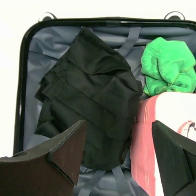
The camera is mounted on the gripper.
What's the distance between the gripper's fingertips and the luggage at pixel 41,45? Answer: Distance is 33.9 centimeters.
